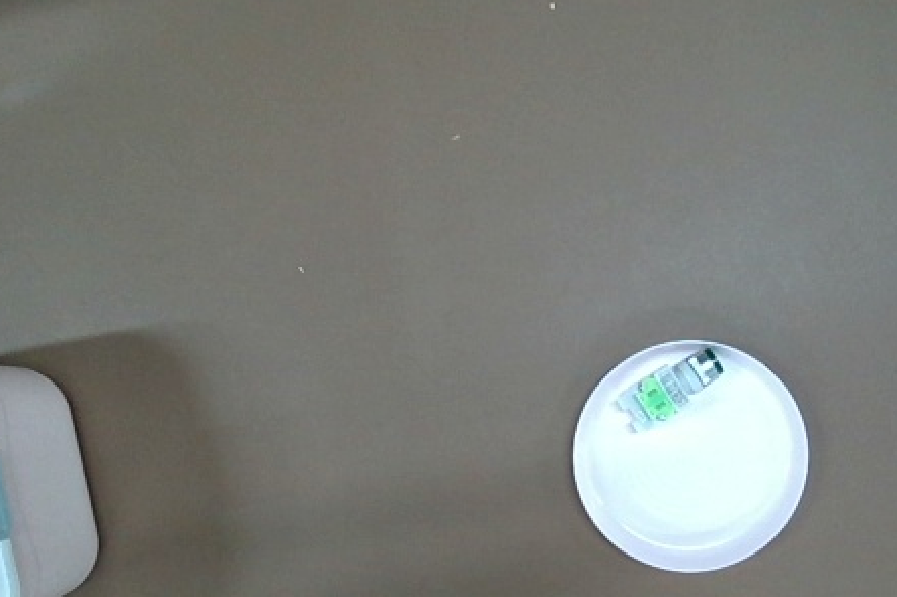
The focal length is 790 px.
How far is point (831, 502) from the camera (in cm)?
63.0
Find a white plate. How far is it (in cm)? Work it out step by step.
Position in the image: (695, 492)
Endpoints: (574, 456), (806, 456)
Apparent size = 806 - 574 = 232 px
Physical size ≈ 18.4 cm
Depth = focal length × physical size / apparent size = 790 × 18.4 / 232 = 62.7 cm
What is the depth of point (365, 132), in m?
0.637
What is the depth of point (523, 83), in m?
0.626
